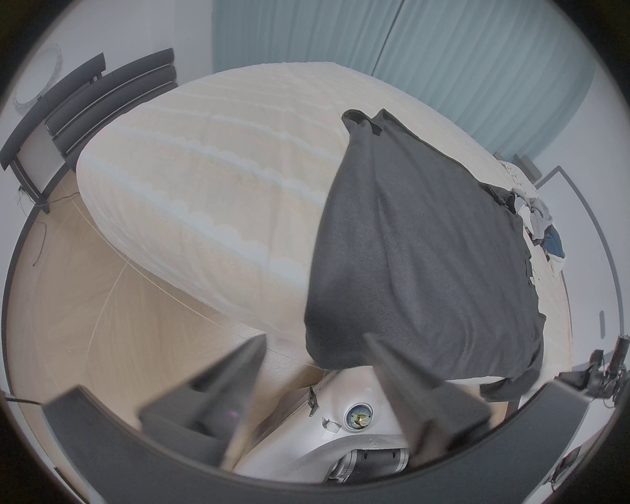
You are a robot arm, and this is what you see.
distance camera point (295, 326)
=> 5.4 inches
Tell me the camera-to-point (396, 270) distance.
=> 5.3 inches
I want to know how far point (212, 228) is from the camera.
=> 4.8 inches
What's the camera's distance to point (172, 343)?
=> 14.7 inches
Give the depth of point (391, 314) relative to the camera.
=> 4.8 inches
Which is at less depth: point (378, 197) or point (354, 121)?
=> Point (378, 197)
